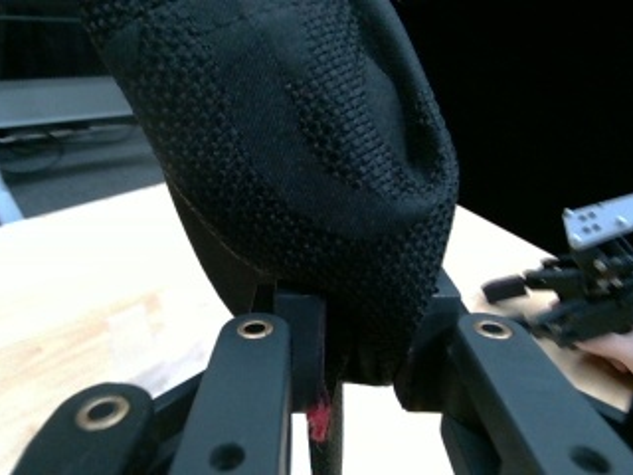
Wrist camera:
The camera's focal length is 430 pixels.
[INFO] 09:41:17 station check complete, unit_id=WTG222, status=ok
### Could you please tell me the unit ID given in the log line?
WTG222

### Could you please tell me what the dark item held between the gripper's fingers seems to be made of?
It seems to be made of a textured woven or knitted fabric.

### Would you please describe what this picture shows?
A gripper holds a piece of dark, textured fabric above a light-coloured tabletop, with another mechanical device partly visible at the right.

### Is the spot at x=285, y=256 more than 40 mm from where the picture was taken?
yep

### Give the depth of the spot at x=303, y=149 relative to the camera. Give it in mm. Roughly is fine.
71 mm, roughly.

